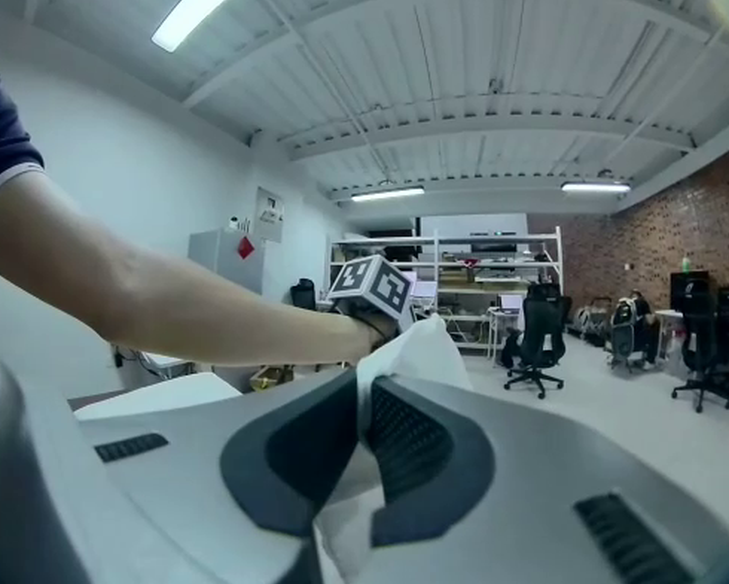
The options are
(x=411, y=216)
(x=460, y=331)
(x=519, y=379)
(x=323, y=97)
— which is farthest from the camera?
(x=411, y=216)

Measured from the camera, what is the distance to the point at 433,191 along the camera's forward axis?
3.489 metres

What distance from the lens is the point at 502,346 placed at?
3040mm

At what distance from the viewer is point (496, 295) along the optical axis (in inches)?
131.73

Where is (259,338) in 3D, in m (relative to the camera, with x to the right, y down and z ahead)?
(-0.087, 0.041, 0.178)

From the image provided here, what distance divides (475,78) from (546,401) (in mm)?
3045

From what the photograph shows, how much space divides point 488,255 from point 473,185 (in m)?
1.392

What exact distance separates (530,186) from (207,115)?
4.587m

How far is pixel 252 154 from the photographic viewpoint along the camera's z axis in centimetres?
218.2

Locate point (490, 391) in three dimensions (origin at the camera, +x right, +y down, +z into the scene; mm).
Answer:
(1313, 1074, 2147)

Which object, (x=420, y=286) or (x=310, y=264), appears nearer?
(x=420, y=286)

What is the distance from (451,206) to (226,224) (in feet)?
11.950

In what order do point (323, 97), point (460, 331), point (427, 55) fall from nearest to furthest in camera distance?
point (427, 55) → point (323, 97) → point (460, 331)

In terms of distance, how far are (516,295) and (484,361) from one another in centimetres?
102.4

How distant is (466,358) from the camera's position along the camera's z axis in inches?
124.00

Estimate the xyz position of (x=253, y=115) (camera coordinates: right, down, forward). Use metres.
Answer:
(-1.250, -1.926, 1.869)

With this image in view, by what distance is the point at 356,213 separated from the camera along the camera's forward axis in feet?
14.767

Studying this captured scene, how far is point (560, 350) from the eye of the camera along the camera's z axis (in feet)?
5.884

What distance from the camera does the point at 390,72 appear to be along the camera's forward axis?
1356 mm

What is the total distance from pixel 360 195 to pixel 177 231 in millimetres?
2580

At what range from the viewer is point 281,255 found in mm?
2720

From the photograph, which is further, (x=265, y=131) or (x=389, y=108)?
(x=265, y=131)

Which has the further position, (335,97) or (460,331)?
(460,331)
